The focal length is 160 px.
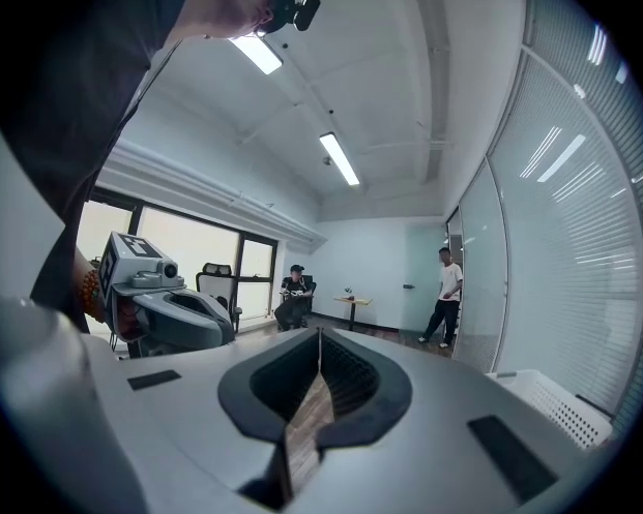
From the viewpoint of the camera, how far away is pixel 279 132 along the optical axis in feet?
7.054

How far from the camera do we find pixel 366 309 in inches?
134.24

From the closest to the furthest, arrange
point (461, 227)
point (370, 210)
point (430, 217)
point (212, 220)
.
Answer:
point (461, 227) → point (212, 220) → point (430, 217) → point (370, 210)

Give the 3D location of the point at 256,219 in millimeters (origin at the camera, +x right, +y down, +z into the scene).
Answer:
(-1170, -666, 2644)

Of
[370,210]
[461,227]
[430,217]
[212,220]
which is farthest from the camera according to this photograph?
[370,210]

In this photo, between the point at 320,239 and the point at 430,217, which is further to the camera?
the point at 320,239

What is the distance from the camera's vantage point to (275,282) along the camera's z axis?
3460 millimetres

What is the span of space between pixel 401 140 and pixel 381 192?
141.9cm

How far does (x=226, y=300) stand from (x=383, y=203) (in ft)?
12.007

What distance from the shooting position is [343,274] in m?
3.746

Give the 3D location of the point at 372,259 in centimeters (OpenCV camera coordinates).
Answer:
(115.3, 4.8, 345.1)

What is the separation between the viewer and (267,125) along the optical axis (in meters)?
1.804

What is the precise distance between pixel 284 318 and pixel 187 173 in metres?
2.491

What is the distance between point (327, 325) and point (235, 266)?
2.338 meters

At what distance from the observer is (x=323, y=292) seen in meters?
3.955

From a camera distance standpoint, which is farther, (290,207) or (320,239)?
(320,239)

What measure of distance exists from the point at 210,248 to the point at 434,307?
4.344 m

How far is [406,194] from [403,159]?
847 millimetres

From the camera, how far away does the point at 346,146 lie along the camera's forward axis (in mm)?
2436

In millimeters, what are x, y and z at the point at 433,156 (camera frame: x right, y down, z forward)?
(2222, -1994, 2378)

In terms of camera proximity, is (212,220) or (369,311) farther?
(369,311)

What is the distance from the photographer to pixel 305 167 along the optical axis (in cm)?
305.6

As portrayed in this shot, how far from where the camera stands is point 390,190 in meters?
3.400
